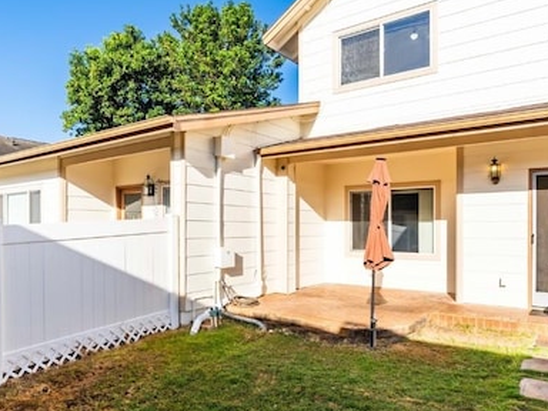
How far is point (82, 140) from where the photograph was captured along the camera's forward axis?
307 inches

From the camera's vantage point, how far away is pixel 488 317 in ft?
19.8

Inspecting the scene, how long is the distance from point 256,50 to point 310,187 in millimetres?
17755

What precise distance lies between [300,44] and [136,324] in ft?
22.8

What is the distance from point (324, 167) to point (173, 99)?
16167mm

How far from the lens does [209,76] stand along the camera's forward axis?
23.9 metres

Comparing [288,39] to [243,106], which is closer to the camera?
[288,39]

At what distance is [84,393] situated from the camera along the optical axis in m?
3.93

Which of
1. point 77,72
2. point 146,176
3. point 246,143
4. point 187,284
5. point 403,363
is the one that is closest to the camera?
point 403,363

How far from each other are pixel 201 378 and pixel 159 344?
4.83 feet

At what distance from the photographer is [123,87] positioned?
22952mm

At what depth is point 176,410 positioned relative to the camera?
3.50m

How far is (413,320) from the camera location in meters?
5.98

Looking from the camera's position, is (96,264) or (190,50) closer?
(96,264)

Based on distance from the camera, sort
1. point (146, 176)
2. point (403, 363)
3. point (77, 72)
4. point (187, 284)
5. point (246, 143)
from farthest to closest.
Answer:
point (77, 72)
point (146, 176)
point (246, 143)
point (187, 284)
point (403, 363)

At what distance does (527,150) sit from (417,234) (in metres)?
2.42

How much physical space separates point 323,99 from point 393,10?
2.00 m

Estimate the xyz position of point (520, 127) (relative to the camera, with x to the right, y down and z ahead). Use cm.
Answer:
(325, -101, 594)

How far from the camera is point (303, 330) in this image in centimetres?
615

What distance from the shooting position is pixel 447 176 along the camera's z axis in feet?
27.0

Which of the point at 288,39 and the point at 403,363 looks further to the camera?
the point at 288,39

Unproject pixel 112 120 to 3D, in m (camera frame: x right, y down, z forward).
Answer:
(-8.76, -4.52, 23.29)

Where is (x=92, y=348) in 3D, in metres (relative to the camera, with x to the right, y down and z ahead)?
(-2.28, 1.80, 5.15)
